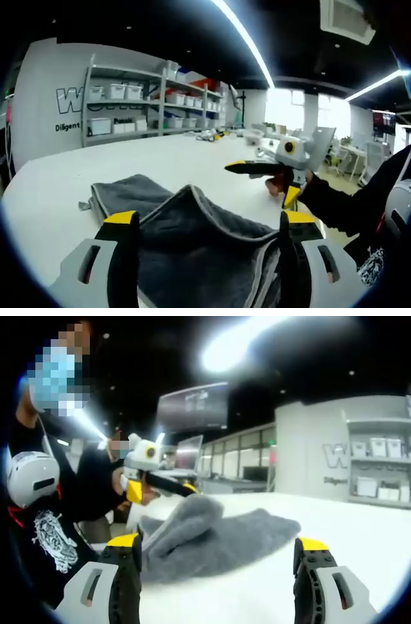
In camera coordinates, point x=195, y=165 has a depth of 0.54 m.
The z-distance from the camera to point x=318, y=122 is 4.02 m.
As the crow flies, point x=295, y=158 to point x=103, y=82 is 2.87 m.
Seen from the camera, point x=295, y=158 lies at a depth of 0.24 m.
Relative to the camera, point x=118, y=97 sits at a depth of 1.66 m.
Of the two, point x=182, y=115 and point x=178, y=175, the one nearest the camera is point x=178, y=175.
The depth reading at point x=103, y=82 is 1.68 m.
